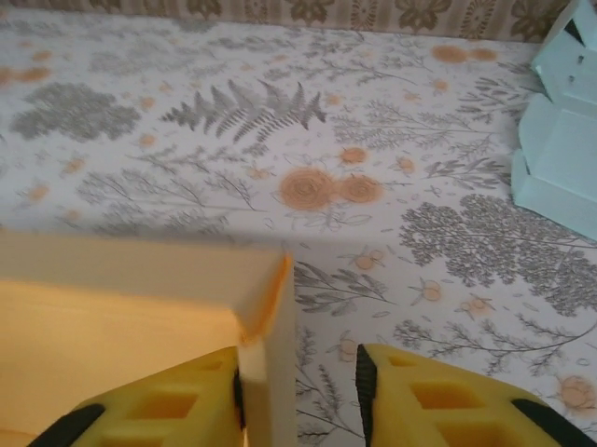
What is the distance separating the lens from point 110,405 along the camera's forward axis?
63mm

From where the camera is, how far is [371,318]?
0.747 feet

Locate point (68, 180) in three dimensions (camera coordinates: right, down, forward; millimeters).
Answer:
(-191, -35, 296)

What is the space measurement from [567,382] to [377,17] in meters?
0.447

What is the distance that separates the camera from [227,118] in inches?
13.55

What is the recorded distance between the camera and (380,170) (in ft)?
1.000

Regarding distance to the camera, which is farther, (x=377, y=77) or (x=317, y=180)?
(x=377, y=77)

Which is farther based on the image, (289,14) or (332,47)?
(289,14)

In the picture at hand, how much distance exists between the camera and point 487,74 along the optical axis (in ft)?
1.287

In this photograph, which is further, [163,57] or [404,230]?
[163,57]

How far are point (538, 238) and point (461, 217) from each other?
0.056 metres

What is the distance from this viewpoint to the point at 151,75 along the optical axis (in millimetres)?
386

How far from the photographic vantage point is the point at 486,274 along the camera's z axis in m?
0.247

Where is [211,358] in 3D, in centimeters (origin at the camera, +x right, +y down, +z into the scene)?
(-2.0, 3.0, 8.2)

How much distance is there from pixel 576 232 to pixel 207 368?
0.295 metres

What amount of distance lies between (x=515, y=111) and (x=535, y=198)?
0.392 ft

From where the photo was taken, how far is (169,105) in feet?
1.166
